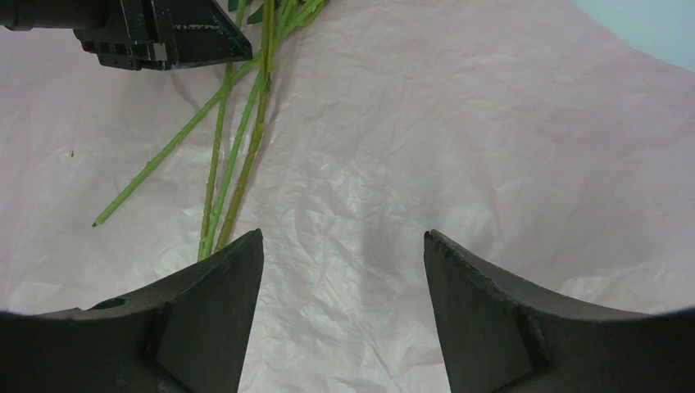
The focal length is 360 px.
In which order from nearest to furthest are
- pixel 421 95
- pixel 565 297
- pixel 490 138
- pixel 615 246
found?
1. pixel 565 297
2. pixel 615 246
3. pixel 490 138
4. pixel 421 95

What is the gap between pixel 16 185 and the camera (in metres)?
0.28

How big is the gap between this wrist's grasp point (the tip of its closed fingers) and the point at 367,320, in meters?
0.11

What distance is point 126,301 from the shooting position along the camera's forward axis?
0.250 feet

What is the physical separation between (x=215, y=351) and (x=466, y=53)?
0.27 metres

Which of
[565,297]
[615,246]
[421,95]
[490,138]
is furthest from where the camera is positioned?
[421,95]

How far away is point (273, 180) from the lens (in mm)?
267

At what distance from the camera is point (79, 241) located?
0.27m

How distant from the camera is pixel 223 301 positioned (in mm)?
101

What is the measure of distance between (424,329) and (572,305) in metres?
0.17

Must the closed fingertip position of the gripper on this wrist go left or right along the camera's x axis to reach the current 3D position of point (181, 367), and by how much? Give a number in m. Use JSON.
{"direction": "left", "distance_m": 0.034}

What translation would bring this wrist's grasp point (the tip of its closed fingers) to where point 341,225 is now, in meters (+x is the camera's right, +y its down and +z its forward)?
(-0.001, 0.003, 0.104)

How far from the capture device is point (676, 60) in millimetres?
263

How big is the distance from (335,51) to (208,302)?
0.811 feet

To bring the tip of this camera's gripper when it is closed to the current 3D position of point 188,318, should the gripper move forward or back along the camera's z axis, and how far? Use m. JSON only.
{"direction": "back", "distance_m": 0.070}

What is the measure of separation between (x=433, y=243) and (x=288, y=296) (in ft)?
0.48

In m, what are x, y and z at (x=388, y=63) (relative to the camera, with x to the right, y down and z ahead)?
(0.034, -0.106, 0.279)

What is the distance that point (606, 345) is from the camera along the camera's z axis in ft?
0.16

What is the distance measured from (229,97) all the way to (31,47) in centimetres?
19.8

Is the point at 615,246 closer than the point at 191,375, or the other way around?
the point at 191,375

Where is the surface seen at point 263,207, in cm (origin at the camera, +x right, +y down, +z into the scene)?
(-6.1, 0.7, 26.4)

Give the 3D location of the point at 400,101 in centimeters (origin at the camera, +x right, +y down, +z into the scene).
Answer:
(4.1, -7.3, 26.8)

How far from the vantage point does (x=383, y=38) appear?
286mm

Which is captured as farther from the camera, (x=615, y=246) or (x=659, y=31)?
(x=659, y=31)

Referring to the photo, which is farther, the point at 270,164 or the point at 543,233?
the point at 270,164

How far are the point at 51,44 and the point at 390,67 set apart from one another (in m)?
0.30

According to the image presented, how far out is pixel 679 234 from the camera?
0.604ft
